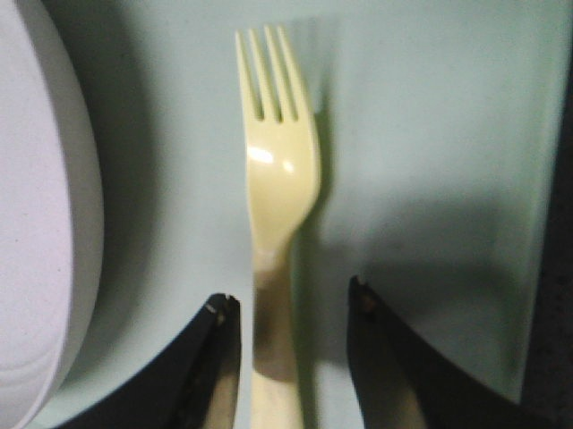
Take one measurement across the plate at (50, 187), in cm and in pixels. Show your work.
Actual size ≈ 12.0 cm
Edges: (51, 22), (51, 392)
Apparent size = 392 − 22 = 370 px
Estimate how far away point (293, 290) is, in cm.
13.6
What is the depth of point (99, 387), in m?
0.184
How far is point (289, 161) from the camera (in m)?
0.125
